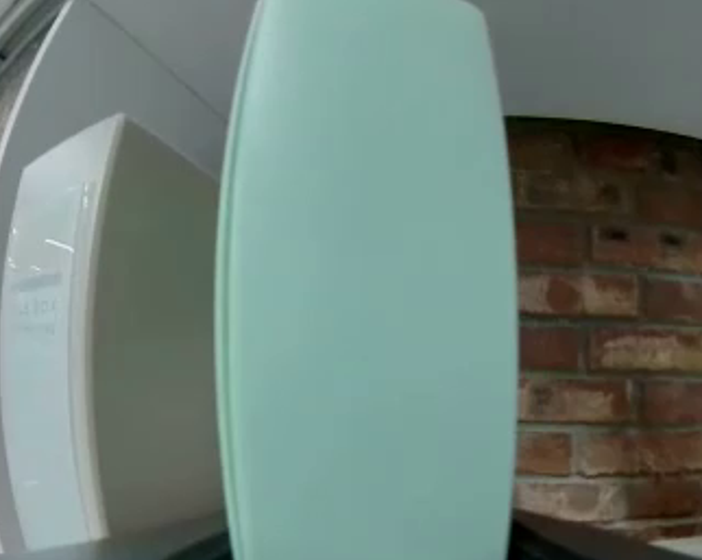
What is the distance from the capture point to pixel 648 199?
0.998 ft

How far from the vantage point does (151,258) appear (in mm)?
83

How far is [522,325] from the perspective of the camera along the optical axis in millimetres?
322

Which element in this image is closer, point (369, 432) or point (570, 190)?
point (369, 432)

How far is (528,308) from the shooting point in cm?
32.4

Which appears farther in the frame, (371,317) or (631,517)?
(631,517)

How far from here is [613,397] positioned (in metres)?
0.275

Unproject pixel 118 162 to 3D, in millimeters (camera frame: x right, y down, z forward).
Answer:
(-56, -30, 73)

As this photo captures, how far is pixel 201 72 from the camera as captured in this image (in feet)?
0.907

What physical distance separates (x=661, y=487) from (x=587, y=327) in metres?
0.214

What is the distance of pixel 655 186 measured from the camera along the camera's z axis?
304 millimetres

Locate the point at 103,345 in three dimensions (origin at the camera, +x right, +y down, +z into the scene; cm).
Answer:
(-5.8, 1.3, 6.7)

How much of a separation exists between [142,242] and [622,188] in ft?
1.466

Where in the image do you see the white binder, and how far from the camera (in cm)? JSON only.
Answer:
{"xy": [86, 356], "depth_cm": 6.3}

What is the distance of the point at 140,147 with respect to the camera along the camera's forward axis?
7.9 centimetres

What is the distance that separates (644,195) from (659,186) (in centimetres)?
2.8

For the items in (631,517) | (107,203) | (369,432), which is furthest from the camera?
(631,517)

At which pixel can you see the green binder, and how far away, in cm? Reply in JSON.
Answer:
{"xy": [365, 332], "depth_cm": 4.5}
